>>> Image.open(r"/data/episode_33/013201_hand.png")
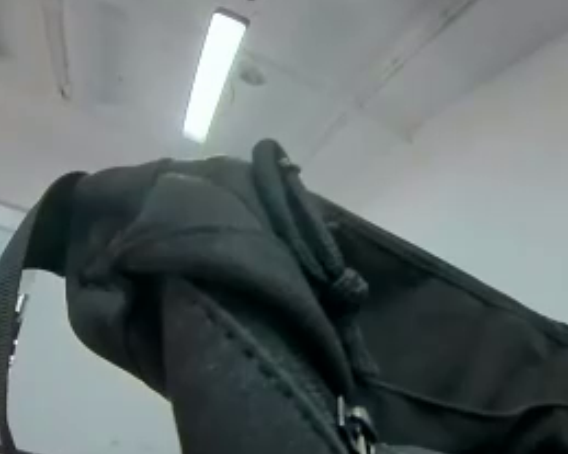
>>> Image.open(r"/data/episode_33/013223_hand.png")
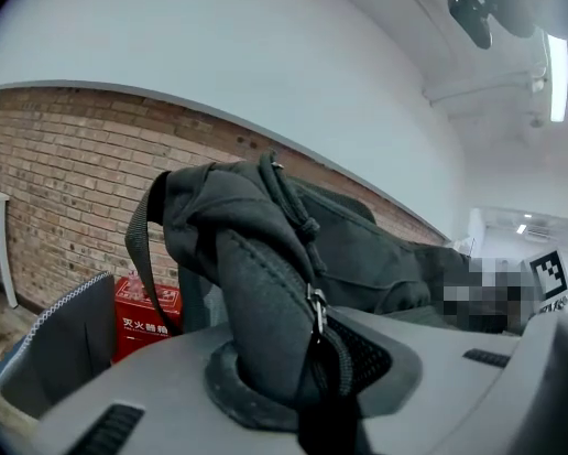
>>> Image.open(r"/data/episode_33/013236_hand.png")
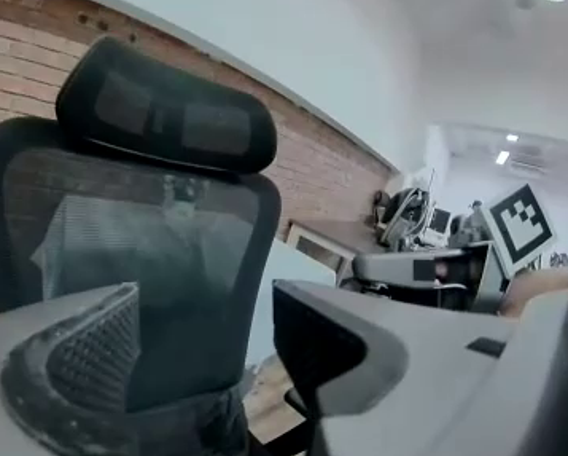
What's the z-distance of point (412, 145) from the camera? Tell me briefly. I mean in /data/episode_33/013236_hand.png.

Point (412, 145) lies at roughly 2.92 meters from the camera.

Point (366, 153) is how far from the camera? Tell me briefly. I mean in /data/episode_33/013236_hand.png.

The distance between the lens and point (366, 153) is 2.21 meters.

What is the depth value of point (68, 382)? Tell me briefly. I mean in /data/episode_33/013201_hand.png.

Point (68, 382) lies at roughly 2.52 meters from the camera.

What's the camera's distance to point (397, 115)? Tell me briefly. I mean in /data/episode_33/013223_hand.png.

The distance from the camera to point (397, 115) is 0.98 meters.

